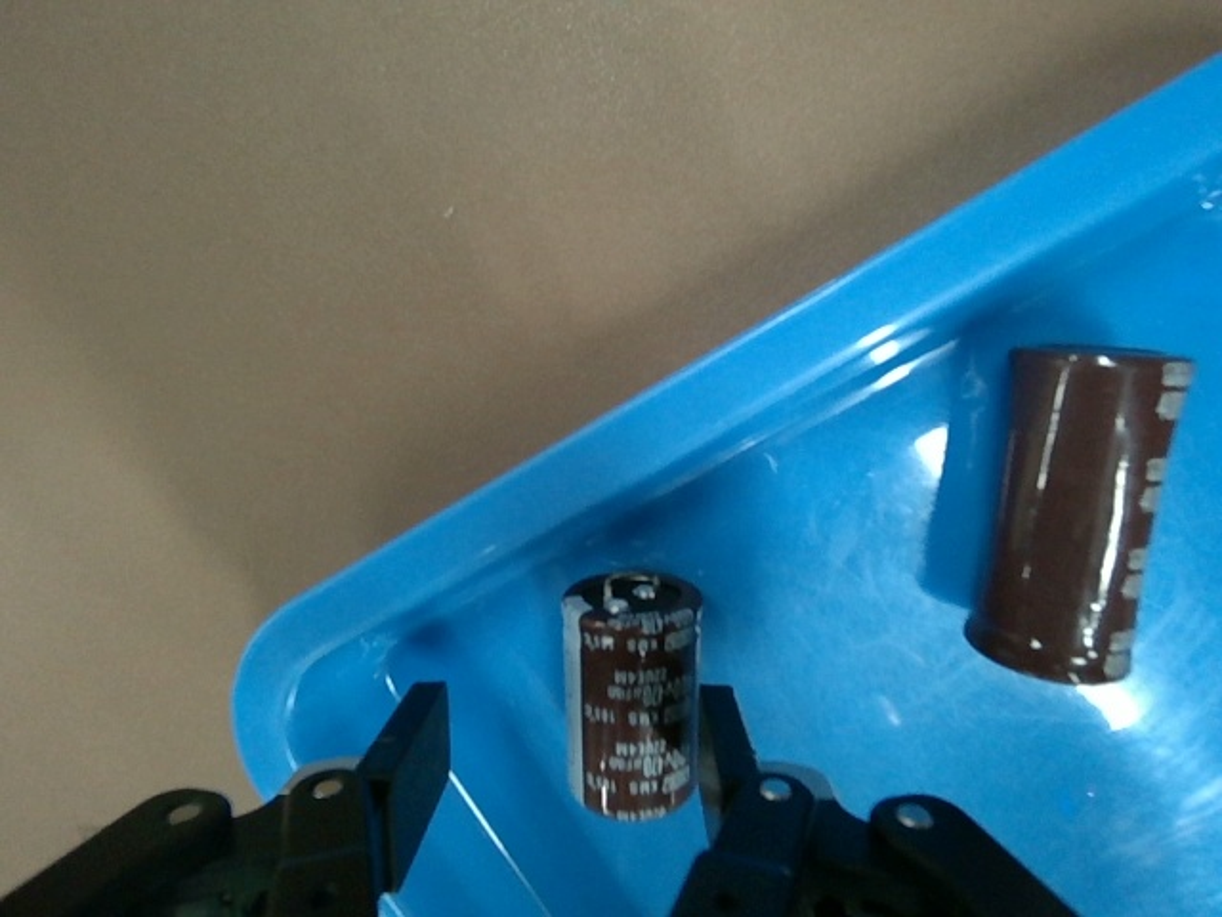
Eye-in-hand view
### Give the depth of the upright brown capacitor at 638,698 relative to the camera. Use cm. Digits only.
14.8

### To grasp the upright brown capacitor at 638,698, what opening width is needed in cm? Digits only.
2.7

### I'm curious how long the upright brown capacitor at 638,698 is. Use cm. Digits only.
5.1

